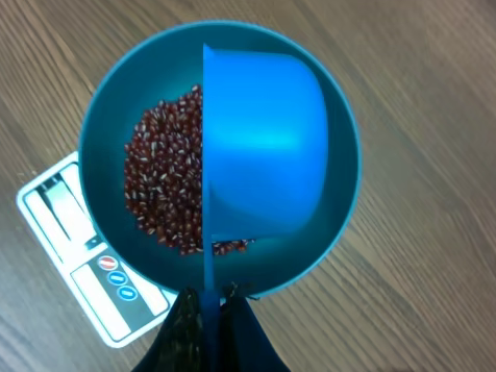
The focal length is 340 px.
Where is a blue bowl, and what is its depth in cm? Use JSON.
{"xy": [153, 75], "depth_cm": 22.9}
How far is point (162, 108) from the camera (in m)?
0.247
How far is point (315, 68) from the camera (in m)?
0.209
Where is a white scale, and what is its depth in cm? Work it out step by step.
Pixel: (125, 304)
Edge pixels: (41, 175), (147, 329)
Size in pixels = √((147 - 41)² + (329 - 175)²) = 187 px
Real size ≈ 15.2 cm
Depth = focal length · real size / size in pixels = 340 · 15.2 / 187 = 27.6 cm
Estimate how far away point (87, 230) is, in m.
0.273
